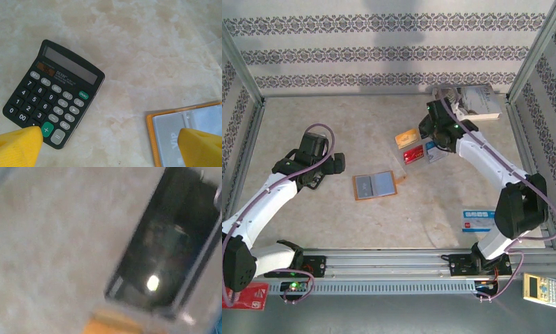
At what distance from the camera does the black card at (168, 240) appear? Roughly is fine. Roughly 7 inches from the viewpoint.
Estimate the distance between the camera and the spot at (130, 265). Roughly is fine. The camera is 7 inches from the spot at (130, 265).
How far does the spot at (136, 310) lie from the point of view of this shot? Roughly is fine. Its depth is about 8 inches.
